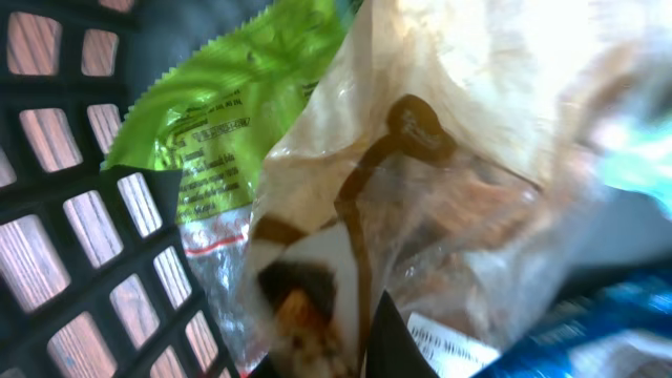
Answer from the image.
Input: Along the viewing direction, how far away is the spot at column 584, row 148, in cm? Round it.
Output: 14 cm
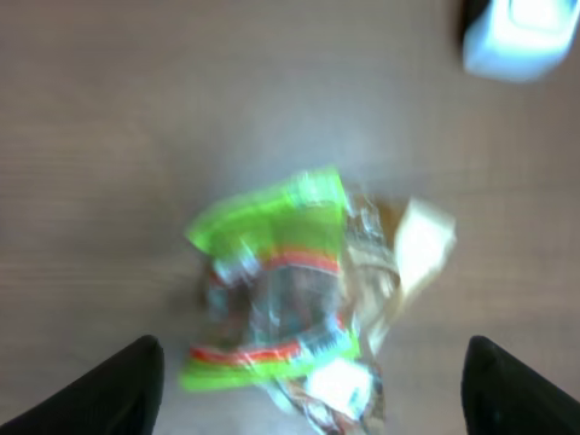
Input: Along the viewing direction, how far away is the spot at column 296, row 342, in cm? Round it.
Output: 32 cm
